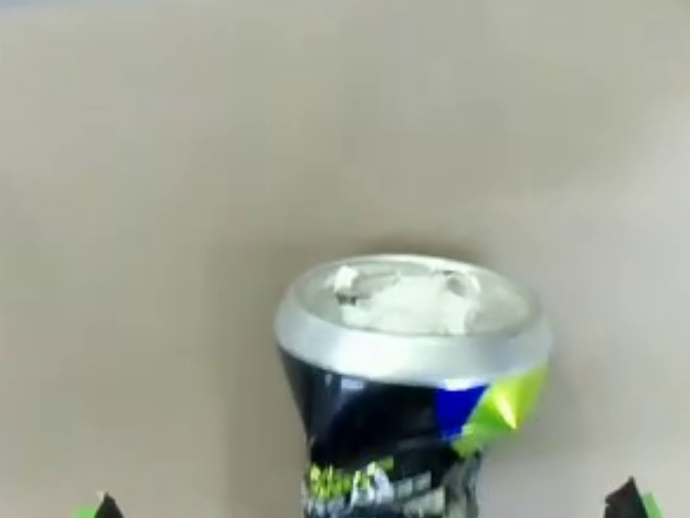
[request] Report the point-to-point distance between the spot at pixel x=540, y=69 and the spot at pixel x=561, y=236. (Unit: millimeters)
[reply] 35 mm.
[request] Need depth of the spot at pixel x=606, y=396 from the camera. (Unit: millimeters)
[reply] 186 mm.
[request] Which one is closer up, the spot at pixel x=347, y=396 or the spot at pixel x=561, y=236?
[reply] The spot at pixel x=347, y=396.
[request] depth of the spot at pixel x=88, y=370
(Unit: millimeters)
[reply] 182 mm.
